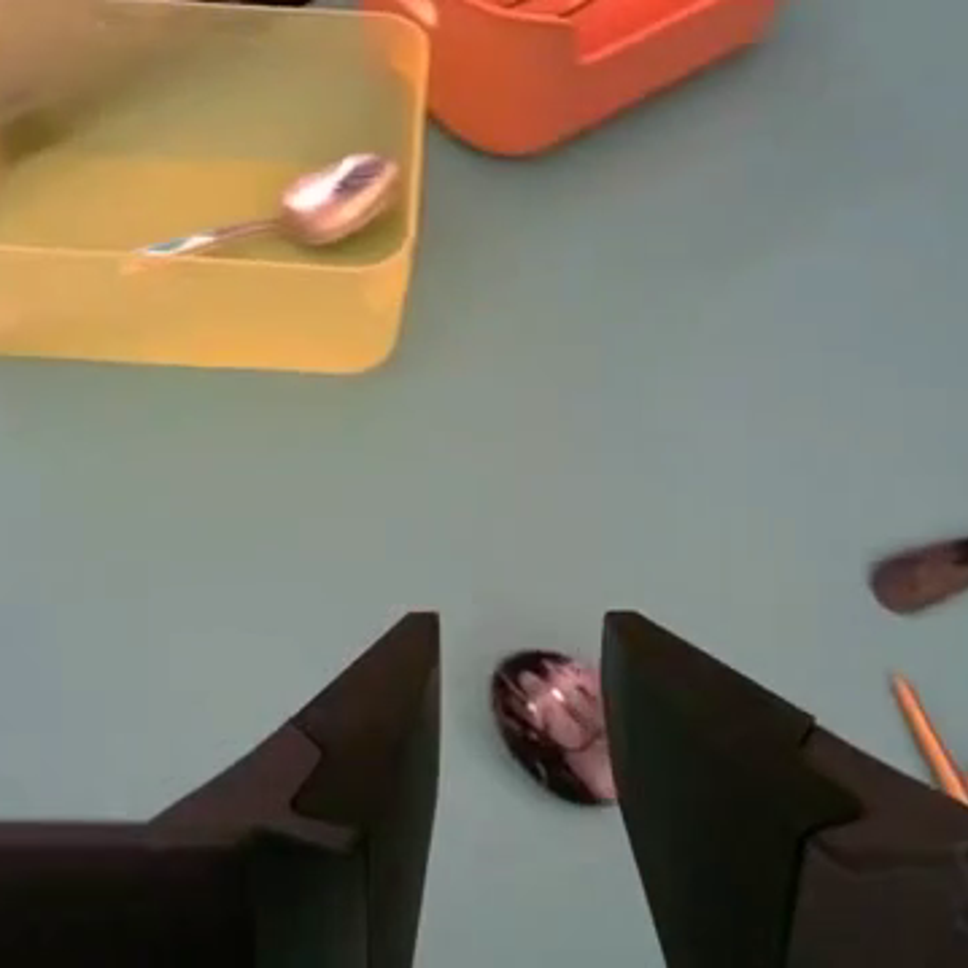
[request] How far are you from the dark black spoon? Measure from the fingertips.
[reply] ~152 mm
